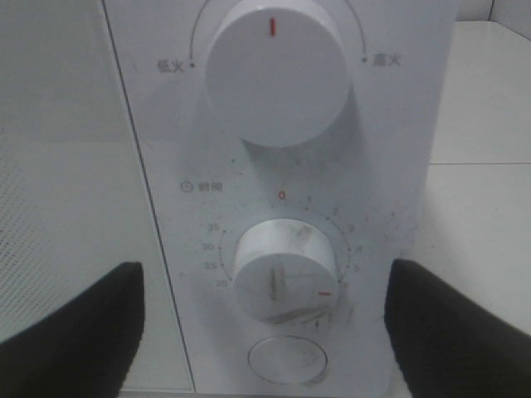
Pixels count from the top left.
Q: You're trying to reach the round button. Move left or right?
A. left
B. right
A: B.
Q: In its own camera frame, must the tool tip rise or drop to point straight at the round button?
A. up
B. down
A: B.
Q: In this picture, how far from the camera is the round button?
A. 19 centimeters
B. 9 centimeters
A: A.
